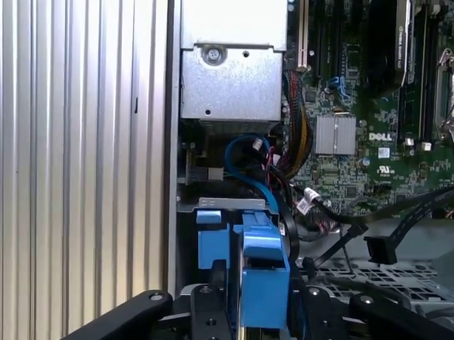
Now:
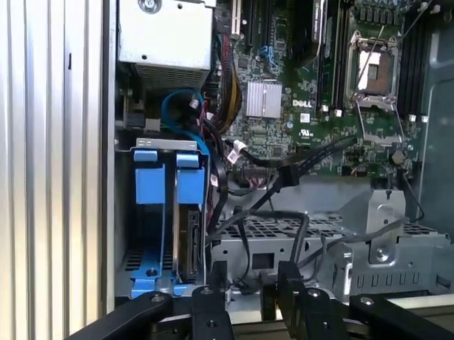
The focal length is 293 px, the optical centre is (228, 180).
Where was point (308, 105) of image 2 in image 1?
[388, 138]
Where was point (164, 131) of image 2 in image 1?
[227, 178]
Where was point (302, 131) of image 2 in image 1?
[381, 167]
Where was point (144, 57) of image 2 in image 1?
[208, 112]
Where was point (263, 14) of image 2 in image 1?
[333, 42]
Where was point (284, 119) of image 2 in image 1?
[359, 155]
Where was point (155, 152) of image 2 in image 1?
[219, 213]
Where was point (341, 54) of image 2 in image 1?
[428, 78]
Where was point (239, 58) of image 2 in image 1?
[306, 91]
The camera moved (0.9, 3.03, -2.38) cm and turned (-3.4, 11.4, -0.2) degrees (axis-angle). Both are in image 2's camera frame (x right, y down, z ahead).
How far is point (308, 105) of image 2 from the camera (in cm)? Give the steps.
In image 1: (388, 138)
Lens distortion: small
Without the rotation = (388, 138) rotated by (3.4, -11.4, 0.2) degrees = (320, 125)
Shift in y = 125 - 105 = 20 px
Pixels from centre = 125 - 180 = -55 px
Depth = (focal length · move down - pixels from centre · move ahead) / shift = (293 · 3.03 - (-55) · (-2.38)) / 20 = (887.79 - 130.9) / 20 = 756.89 / 20 = 37.8 cm
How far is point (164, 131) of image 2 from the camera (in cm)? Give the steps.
In image 1: (227, 178)
Lens distortion: small
Without the rotation = (227, 178) rotated by (3.4, -11.4, 0.2) degrees = (168, 160)
Shift in y = 160 - 131 = 29 px
Pixels from centre = 160 - 180 = -20 px
Depth = (focal length · move down - pixels from centre · move ahead) / shift = (293 · 3.03 - (-20) · (-2.38)) / 29 = (887.79 - 47.6) / 29 = 840.19 / 29 = 29.0 cm
